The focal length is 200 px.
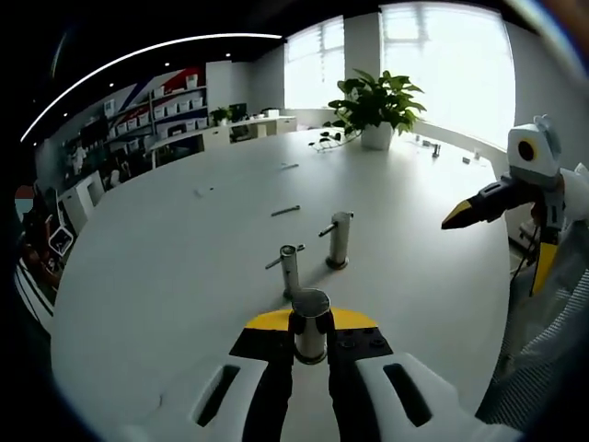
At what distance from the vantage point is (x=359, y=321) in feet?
0.282

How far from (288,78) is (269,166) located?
413.5 centimetres

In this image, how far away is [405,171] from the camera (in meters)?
0.523

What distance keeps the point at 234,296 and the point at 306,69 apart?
4.157 metres

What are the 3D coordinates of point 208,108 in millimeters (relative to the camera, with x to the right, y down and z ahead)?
(-2618, -3110, 4033)

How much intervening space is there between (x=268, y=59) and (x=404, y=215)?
5.365m

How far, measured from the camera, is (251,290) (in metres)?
0.197

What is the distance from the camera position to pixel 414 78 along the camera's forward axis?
5.396 feet

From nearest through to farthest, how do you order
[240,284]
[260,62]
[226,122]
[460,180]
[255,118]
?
1. [240,284]
2. [460,180]
3. [226,122]
4. [255,118]
5. [260,62]

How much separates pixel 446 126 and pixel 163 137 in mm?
5831

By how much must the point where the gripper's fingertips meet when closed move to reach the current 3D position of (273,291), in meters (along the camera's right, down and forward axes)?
(-0.038, 0.012, 0.081)

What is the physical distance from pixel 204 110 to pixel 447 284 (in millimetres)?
5716

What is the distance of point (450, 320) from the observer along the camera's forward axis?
0.481 feet

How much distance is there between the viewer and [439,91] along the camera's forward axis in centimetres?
149.5

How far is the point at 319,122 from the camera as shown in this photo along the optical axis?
128.75 inches

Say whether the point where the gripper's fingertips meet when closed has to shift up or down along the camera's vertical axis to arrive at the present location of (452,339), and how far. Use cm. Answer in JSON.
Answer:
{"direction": "down", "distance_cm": 5.6}

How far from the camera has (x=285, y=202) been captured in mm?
359

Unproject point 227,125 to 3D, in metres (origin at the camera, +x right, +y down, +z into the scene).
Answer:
(-1.190, -1.495, 2.495)

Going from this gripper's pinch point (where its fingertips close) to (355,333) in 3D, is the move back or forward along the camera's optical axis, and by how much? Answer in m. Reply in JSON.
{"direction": "back", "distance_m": 0.039}

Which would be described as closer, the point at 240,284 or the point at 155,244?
the point at 240,284

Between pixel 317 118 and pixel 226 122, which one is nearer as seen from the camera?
pixel 226 122

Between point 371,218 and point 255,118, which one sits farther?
point 255,118

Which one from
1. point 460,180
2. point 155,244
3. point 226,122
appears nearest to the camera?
point 155,244

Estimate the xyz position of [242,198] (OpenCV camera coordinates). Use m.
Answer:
(-0.130, -0.054, 0.378)

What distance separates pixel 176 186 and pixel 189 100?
5.157 meters

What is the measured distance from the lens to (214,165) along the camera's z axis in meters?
0.601

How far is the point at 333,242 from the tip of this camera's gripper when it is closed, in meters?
0.102
